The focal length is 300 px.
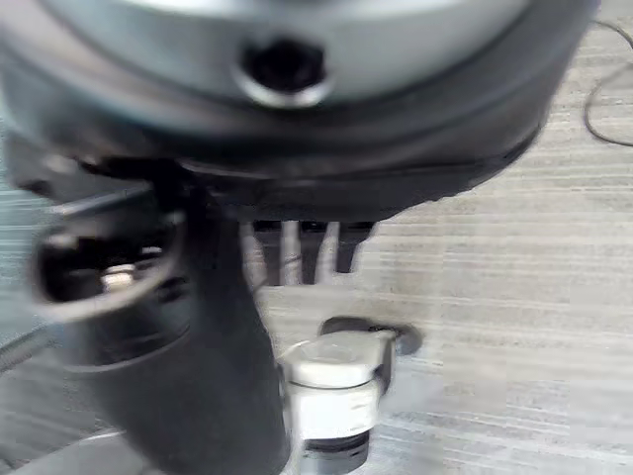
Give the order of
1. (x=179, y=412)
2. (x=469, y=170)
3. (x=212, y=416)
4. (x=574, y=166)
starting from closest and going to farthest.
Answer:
1. (x=469, y=170)
2. (x=179, y=412)
3. (x=212, y=416)
4. (x=574, y=166)

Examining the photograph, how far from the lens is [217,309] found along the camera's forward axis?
8.2 cm

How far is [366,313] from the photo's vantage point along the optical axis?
0.65 m

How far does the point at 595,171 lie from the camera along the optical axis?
527 millimetres

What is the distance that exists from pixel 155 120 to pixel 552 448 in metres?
0.77

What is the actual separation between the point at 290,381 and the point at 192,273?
23.3cm

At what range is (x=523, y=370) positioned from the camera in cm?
55.1

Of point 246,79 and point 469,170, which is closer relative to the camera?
point 246,79

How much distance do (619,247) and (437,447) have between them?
496 millimetres

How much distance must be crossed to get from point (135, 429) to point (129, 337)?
0.100 feet

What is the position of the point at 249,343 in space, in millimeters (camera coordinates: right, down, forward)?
(-21, 30, 93)

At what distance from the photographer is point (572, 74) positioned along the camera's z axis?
543mm

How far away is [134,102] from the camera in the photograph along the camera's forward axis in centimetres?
4.2

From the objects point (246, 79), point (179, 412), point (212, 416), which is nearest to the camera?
point (246, 79)

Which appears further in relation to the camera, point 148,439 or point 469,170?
point 148,439

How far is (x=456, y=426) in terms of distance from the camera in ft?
1.93

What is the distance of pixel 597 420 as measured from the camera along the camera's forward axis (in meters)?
0.51

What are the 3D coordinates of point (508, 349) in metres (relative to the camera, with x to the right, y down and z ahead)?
(0.361, 0.190, 0.559)

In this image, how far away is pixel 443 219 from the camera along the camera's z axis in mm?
599

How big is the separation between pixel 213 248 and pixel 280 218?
0.061ft

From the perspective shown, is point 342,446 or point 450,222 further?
point 450,222

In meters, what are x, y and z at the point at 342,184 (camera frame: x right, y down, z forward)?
(0.006, -0.013, 0.061)

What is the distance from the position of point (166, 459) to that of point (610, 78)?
0.81m
